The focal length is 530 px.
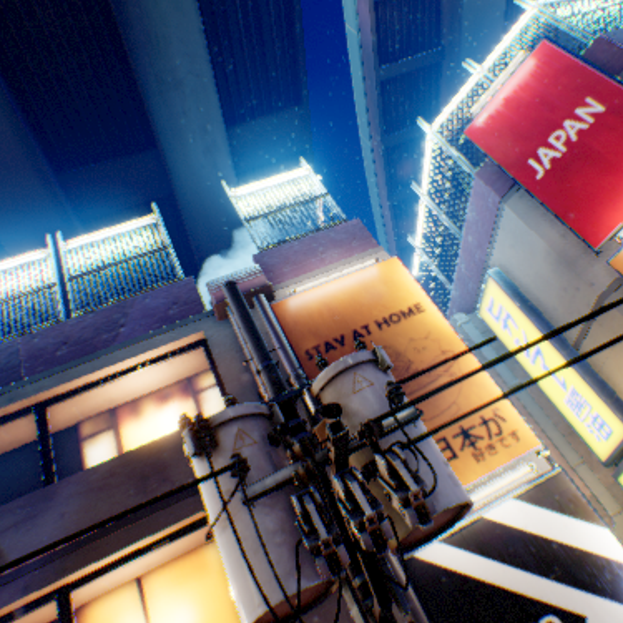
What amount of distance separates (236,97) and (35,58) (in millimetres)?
7407

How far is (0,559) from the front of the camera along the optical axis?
302 inches

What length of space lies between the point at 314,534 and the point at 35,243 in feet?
71.7

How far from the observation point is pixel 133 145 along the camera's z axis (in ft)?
72.1

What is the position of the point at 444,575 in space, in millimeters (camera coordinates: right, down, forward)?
(1707, 3287, 6844)

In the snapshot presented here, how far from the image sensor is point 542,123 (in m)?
10.6

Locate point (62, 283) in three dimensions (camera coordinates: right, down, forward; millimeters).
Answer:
(-10600, -1333, 23829)

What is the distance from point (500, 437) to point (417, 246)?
9446mm

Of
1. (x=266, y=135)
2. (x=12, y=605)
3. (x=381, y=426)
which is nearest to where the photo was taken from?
(x=381, y=426)

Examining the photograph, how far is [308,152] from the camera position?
1010 inches

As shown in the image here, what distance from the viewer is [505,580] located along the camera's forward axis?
22.1 feet

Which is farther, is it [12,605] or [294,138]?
[294,138]

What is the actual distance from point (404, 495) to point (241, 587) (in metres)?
1.58

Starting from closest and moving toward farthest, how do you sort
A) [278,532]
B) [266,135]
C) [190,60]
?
[278,532] < [190,60] < [266,135]

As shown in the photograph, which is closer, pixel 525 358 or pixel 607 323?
pixel 607 323

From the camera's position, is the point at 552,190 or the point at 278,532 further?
the point at 552,190

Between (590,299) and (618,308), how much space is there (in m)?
0.61

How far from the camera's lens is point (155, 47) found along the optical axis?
59.2 feet

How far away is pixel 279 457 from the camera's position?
4.73m

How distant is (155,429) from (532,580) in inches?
252

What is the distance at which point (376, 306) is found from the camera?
9.50 metres

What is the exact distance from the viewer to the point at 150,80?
18810 millimetres

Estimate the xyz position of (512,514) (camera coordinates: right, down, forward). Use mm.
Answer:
(2741, 2702, 7196)
